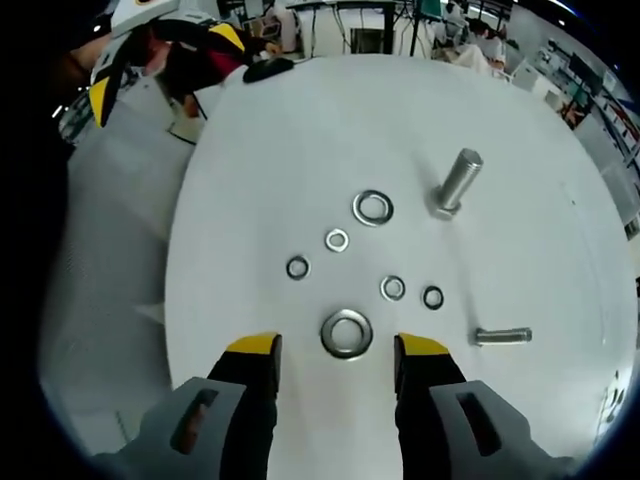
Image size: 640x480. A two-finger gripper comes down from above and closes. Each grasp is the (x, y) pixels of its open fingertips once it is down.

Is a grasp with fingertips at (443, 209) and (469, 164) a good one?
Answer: Yes

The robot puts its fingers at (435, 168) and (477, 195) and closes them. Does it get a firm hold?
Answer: Yes

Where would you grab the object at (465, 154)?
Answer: [[442, 167], [471, 200]]

